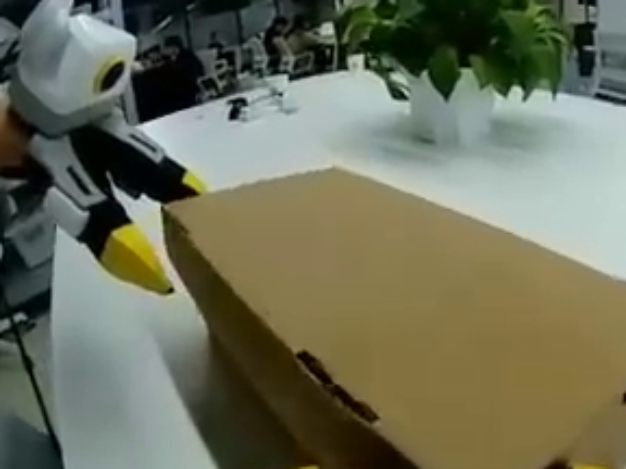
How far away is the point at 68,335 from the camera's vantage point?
16.08 inches

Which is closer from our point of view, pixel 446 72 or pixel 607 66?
pixel 446 72

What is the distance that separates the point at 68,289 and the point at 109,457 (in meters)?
0.293

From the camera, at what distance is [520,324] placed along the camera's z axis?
5.42 inches

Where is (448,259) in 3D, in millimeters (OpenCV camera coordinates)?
(55, 10, 182)

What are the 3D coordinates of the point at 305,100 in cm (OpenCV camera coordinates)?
(-3.5, -38.7, 130.4)

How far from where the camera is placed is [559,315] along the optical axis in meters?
0.138

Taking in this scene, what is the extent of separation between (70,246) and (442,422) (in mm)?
656

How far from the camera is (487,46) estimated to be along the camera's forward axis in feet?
1.935

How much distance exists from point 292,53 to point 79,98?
5577 millimetres

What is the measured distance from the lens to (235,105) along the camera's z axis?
128.3 centimetres

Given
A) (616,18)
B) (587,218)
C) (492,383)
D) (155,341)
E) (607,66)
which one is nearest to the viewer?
(492,383)

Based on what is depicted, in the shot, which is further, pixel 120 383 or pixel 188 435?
pixel 120 383

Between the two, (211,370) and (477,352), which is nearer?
(477,352)

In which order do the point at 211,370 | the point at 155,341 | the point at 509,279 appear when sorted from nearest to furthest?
the point at 509,279 → the point at 211,370 → the point at 155,341

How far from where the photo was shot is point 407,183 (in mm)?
584

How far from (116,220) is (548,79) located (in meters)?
0.612

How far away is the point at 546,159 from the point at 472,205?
20.7 cm

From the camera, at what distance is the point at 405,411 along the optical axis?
11.4 cm

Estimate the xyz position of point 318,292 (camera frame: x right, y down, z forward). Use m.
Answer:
(0.002, 0.022, 0.177)

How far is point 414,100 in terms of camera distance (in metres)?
0.735

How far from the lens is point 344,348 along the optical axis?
0.144 m

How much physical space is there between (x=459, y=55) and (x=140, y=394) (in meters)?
0.577
